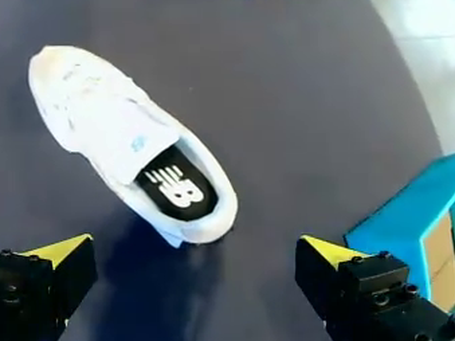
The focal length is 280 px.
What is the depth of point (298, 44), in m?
0.41
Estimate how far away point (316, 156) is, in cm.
37.1
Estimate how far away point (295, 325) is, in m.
0.31
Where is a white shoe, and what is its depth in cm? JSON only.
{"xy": [168, 187], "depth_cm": 28.7}
